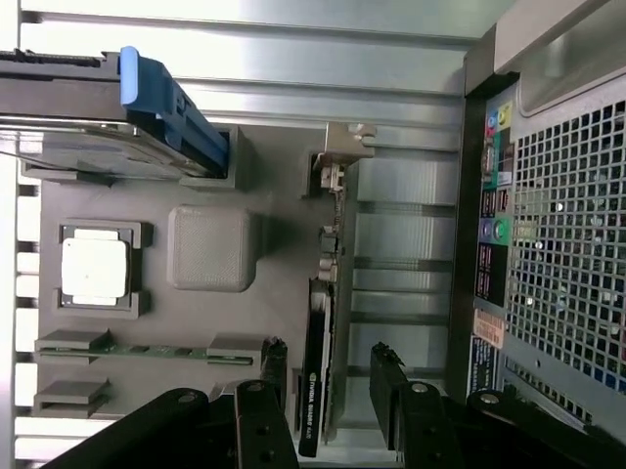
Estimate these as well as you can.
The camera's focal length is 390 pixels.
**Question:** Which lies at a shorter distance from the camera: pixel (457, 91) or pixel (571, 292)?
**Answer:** pixel (571, 292)

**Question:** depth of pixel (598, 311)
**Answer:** about 155 mm

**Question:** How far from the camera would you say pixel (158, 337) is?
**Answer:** about 269 mm

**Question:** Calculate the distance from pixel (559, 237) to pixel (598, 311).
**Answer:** about 41 mm

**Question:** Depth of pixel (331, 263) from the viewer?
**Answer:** about 199 mm

